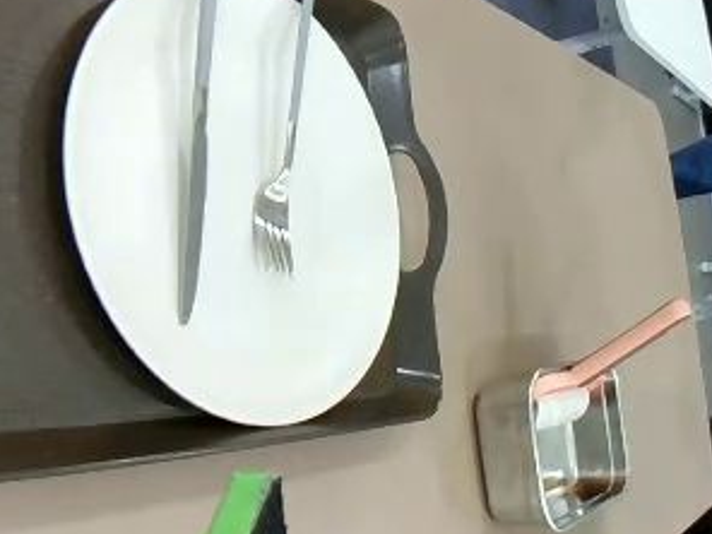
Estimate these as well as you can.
Input: how far away is point (x=294, y=97) from the camera in this shot
(Unit: cm) Format: JSON
Output: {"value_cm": 50.3}
Input: What's the depth to point (x=677, y=417) in cm? Format: JSON
Output: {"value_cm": 105.6}
Input: I'd like the distance from the camera to point (x=674, y=251). (Unit: cm) Format: JSON
Output: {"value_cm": 114.7}
Input: Given point (x=6, y=386) and point (x=251, y=61), return the one farther from the camera. Format: JSON
Output: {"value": "point (x=251, y=61)"}
Input: If you measured straight from point (x=638, y=525) to point (x=6, y=386) with a ruler, what would you get in cm? Format: JSON
Output: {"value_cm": 73.2}
Input: Find the real distance, not the image one, between point (x=674, y=251) and point (x=224, y=434). (Unit: cm) Format: JSON
Output: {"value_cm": 87.4}
